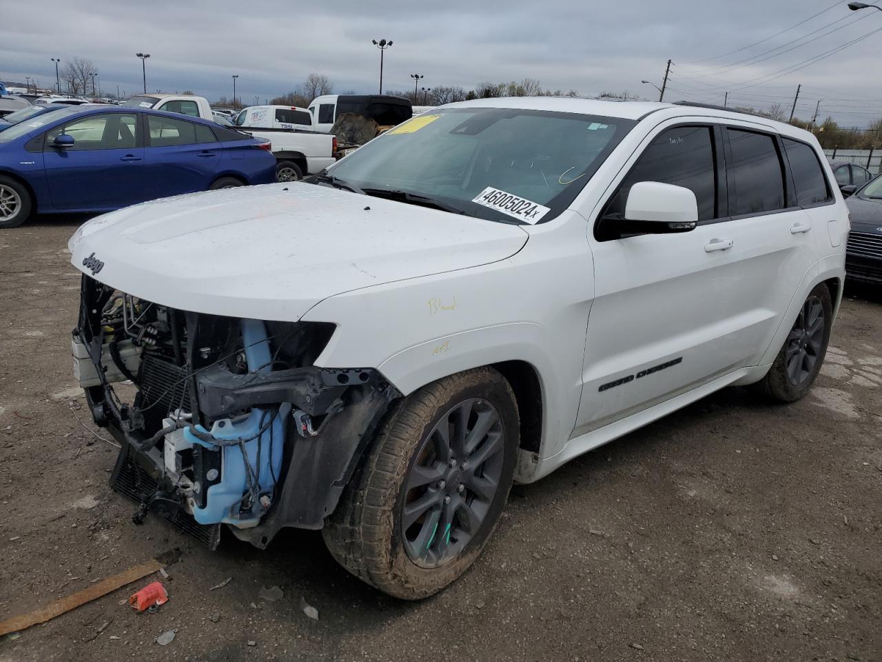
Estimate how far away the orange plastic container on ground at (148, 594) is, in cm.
243.0
